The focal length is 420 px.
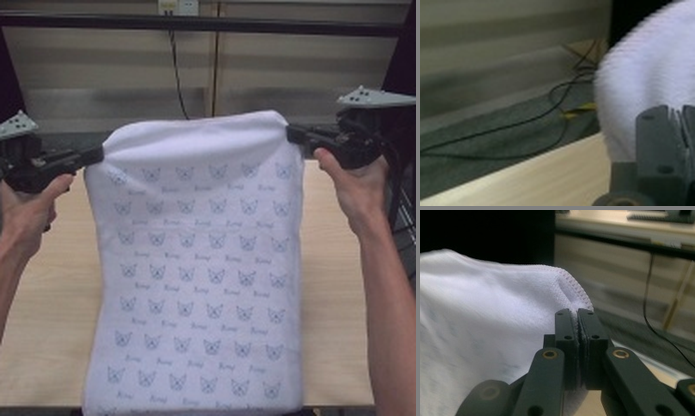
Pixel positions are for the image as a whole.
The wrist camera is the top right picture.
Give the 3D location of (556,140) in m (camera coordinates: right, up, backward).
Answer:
(0.003, -0.151, -1.705)

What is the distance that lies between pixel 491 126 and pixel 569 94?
1.428 feet

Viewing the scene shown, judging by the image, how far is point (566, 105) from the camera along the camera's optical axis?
75.53 inches

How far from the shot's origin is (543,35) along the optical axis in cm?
180.5

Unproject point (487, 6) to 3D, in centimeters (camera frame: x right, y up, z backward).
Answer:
(-24.2, 34.9, -158.8)

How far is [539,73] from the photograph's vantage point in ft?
6.810

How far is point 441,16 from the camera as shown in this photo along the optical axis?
1502 millimetres

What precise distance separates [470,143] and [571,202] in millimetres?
1221

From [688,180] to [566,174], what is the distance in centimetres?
43.5

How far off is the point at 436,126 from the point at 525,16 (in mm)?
552

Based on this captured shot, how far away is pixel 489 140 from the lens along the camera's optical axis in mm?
1676

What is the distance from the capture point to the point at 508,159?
1591 millimetres

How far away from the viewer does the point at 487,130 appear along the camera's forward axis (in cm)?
172.9

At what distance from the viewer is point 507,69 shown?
2.075 metres

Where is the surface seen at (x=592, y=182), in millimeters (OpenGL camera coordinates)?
(44, -96, -499)

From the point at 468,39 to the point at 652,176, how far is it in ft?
5.197

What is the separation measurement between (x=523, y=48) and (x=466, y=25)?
27.5 cm

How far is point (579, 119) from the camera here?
1.839m
